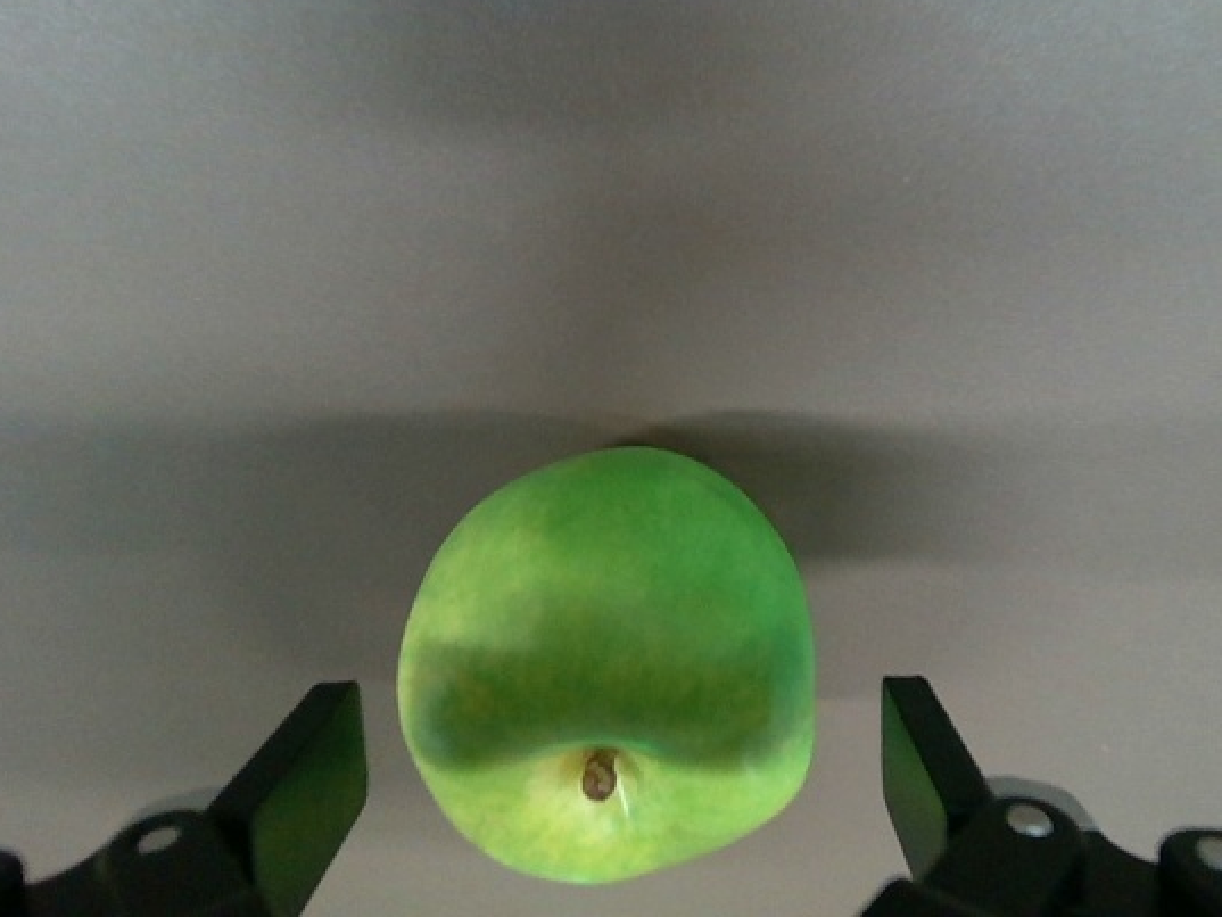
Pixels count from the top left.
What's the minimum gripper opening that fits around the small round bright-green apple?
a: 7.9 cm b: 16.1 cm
a
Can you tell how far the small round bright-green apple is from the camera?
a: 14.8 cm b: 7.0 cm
a
